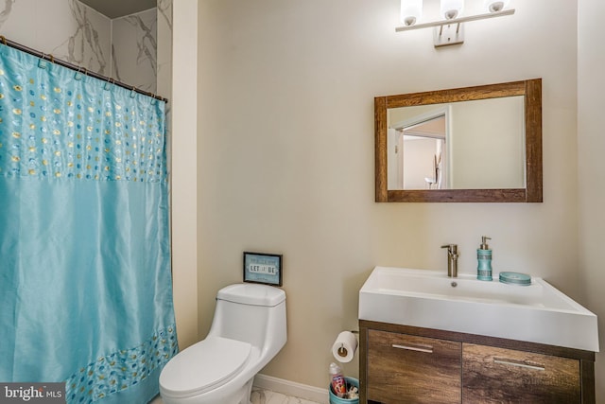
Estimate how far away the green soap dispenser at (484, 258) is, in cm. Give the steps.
Edge pixels: (484, 235), (485, 280)
Actual size: about 21.6 cm
Size in the image = sqrt((485 - 484)^2 + (280 - 235)^2) = 45 px
Focal length: about 310 px
Distance from the camera = focal length * actual size / size in the image = 310 * 21.6 / 45 = 148.8 cm
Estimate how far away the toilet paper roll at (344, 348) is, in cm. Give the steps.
Edge pixels: (345, 330), (345, 363)
Actual size: about 16.4 cm
Size in the image = 363 - 330 = 33 px
Distance from the camera = focal length * actual size / size in the image = 310 * 16.4 / 33 = 154.1 cm
